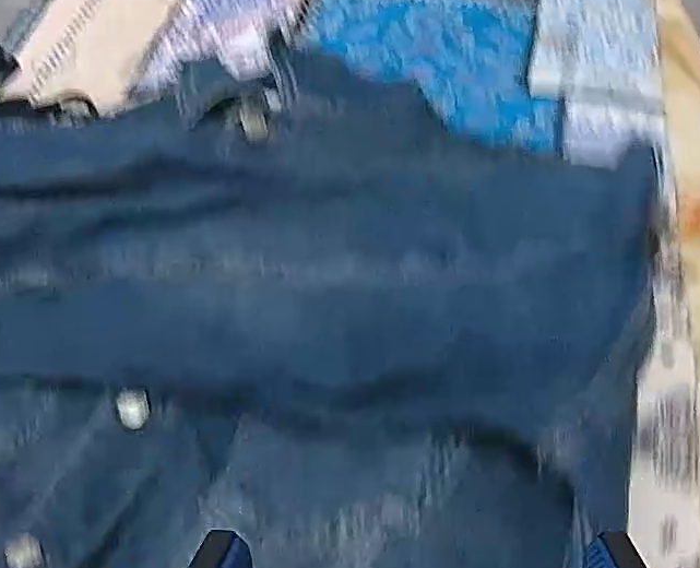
What's the distance between the spot at pixel (382, 564) and the spot at pixel (138, 259)? Report lengths in m.
approx. 0.231m
I'm trying to figure out if the spot at pixel (621, 438) or the spot at pixel (233, 366) is closer to the camera. Which?
the spot at pixel (621, 438)
What's the distance from my viewpoint to the spot at pixel (138, 259)? Report lengths in m.
approx. 0.366m
Do you think the spot at pixel (577, 430) or the spot at pixel (210, 468) is closer to the camera?
the spot at pixel (577, 430)
How far off is the spot at pixel (696, 62) from whoever took this picture? Report lengths in m.
approx. 0.556m
Guess how far the spot at pixel (382, 564) is from the lens. Report lengths in m.
approx. 0.207m
